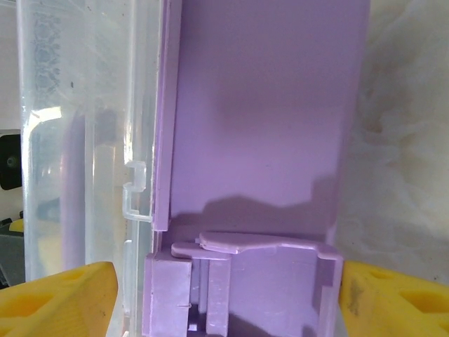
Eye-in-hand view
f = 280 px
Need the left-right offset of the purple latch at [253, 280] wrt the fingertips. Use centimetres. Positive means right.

+0.8

